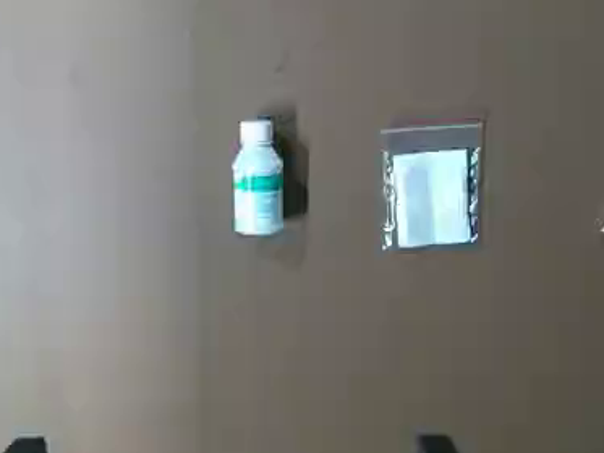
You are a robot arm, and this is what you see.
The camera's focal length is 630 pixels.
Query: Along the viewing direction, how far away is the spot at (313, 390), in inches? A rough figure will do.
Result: That's 26 in.
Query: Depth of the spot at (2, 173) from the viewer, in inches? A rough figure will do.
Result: It's roughly 23 in from the lens.
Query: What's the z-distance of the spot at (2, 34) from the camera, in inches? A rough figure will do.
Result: Somewhere near 22 in.
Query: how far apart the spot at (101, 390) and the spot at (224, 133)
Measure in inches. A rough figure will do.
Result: Close to 12 in.
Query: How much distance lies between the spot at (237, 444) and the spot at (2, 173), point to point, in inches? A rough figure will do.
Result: I get 14 in.
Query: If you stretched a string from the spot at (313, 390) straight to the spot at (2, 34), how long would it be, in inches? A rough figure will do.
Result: It comes to 18 in.
